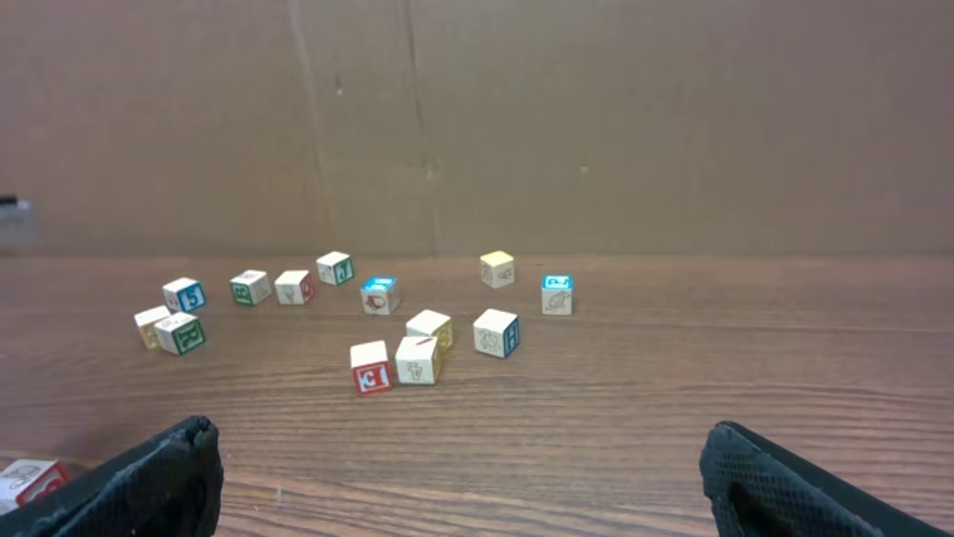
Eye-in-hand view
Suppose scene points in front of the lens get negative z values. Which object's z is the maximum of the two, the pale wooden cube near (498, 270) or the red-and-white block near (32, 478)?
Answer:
the red-and-white block
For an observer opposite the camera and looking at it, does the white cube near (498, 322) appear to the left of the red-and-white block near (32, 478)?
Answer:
yes
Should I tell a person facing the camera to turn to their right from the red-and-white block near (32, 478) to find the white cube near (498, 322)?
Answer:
no
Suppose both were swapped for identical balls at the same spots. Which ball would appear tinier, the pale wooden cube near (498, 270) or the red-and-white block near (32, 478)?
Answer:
the pale wooden cube
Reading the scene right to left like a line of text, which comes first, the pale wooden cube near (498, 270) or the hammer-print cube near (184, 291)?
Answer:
the pale wooden cube
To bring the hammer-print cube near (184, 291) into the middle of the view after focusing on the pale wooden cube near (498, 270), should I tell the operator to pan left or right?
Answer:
left
